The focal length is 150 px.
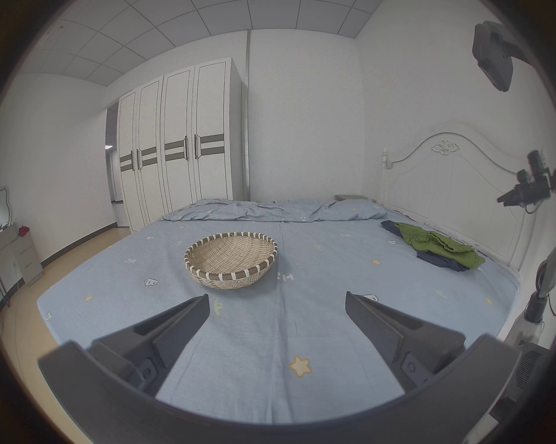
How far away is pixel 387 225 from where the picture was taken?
0.749 meters

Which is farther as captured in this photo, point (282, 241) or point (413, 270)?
point (282, 241)

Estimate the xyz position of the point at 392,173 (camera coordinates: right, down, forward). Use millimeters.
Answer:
(1084, -461, 1176)

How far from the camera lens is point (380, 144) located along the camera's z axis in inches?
52.39

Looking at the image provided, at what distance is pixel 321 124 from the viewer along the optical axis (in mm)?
1646

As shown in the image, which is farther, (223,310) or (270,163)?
(270,163)

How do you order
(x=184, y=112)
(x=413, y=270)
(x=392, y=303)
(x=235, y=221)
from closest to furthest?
(x=392, y=303) < (x=413, y=270) < (x=235, y=221) < (x=184, y=112)

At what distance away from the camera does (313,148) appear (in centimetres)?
174.6

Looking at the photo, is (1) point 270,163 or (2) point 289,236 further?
(1) point 270,163

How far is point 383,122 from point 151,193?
8.788ft

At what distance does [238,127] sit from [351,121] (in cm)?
143.9

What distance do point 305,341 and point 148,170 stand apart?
6.558 feet

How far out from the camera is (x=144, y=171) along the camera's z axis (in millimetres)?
1291

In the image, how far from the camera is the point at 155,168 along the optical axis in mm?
1291

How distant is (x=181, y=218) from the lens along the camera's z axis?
94.2cm

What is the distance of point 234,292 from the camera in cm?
35.3

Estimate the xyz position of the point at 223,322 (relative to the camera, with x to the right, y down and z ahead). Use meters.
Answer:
(-0.113, 0.210, 0.265)

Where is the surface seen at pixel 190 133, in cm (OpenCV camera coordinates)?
(-86.0, -87.0, 120.0)

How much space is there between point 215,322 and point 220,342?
5.0cm

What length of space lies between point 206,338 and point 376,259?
1.859ft

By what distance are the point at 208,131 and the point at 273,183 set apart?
0.978 metres

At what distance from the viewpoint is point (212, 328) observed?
24.7 centimetres

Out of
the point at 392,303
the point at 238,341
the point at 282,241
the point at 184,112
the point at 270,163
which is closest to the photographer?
the point at 238,341
